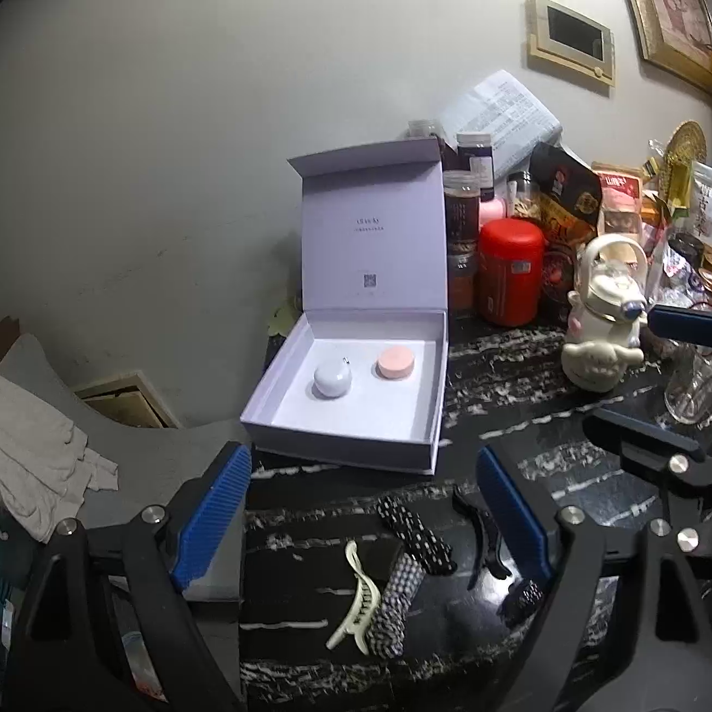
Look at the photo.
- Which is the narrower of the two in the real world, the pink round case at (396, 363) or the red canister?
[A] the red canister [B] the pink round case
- B
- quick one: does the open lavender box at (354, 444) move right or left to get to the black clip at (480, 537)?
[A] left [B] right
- B
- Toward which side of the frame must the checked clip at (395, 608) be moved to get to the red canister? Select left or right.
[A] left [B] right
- B
